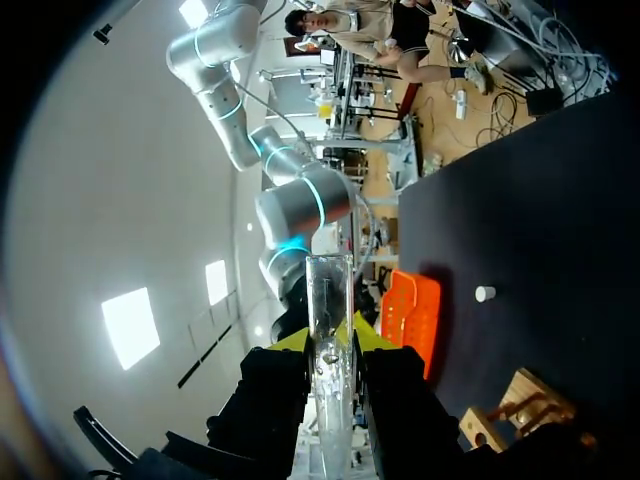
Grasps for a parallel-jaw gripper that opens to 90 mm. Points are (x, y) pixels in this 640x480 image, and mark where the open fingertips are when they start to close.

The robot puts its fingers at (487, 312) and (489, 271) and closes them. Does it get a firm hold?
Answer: Yes

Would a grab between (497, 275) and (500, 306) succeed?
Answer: No

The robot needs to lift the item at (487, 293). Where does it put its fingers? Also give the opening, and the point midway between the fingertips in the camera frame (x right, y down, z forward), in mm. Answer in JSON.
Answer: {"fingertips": [[488, 278], [490, 307]], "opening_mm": 43, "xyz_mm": [230, 61, 241]}

